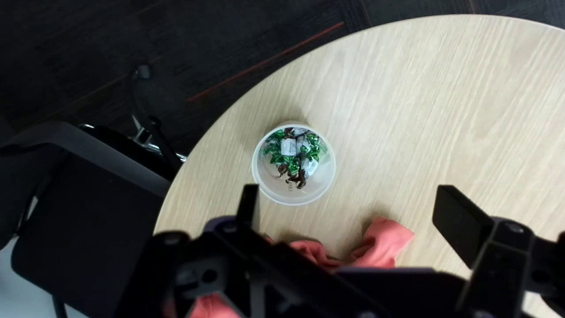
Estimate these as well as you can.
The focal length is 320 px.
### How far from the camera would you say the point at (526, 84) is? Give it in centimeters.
44.7 centimeters

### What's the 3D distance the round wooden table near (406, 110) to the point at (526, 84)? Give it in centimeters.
16.3 centimeters

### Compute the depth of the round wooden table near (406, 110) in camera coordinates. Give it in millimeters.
463 millimeters

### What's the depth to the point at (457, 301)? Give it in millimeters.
77 millimeters

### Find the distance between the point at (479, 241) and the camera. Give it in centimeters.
12.5 centimeters

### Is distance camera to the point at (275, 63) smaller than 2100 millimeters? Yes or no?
Yes

